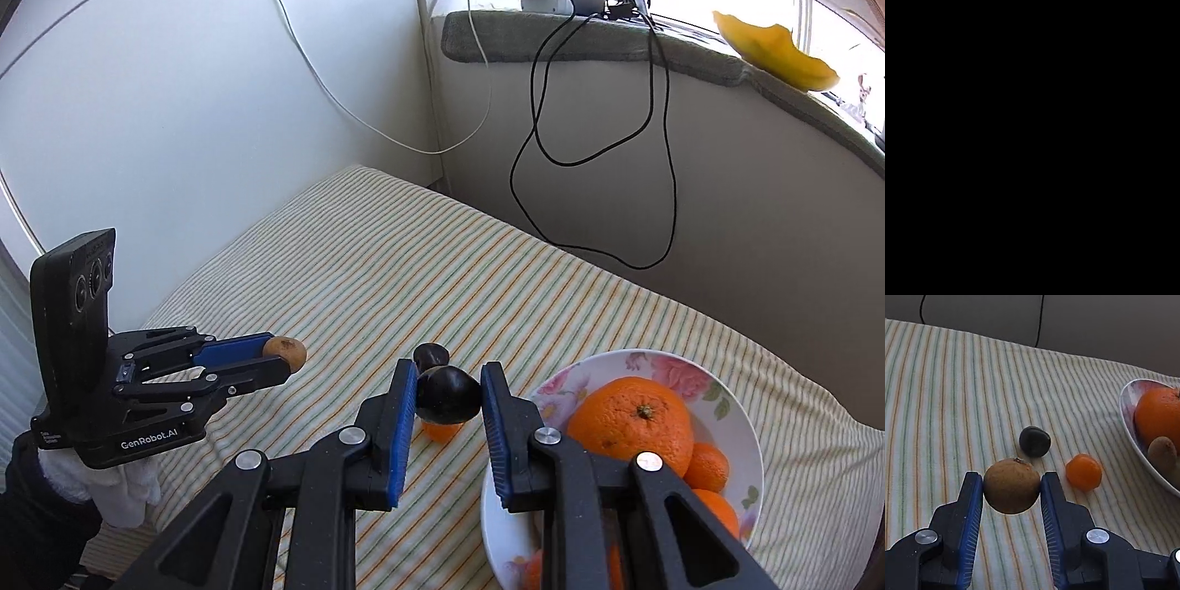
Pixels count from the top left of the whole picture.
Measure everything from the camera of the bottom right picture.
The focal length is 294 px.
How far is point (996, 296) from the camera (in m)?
0.49
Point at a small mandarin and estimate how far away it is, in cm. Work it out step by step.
Position in the image: (1083, 471)
Edge pixels: (1070, 485), (1098, 461)
Apparent size = sqrt((1098 - 1070)**2 + (485 - 461)**2) = 37 px
Real size ~ 2.8 cm
Distance from the camera = focal length * real size / apparent size = 294 * 2.8 / 37 = 22.2 cm
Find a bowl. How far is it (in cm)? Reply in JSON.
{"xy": [1127, 398], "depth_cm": 27.4}
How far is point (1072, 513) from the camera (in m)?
0.09
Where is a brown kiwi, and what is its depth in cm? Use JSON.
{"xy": [1011, 487], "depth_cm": 11.5}
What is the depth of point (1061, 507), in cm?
9.6
